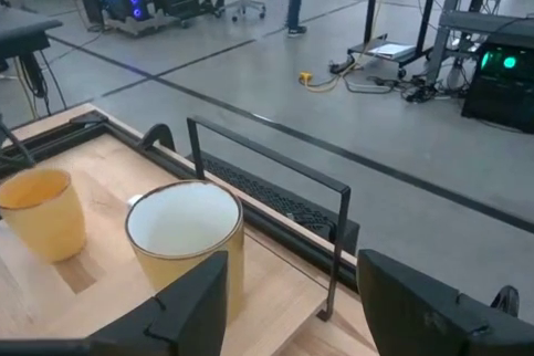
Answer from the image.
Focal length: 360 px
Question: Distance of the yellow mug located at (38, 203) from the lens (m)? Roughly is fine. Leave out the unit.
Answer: 0.41

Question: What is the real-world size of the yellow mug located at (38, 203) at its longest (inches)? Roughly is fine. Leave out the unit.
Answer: 5

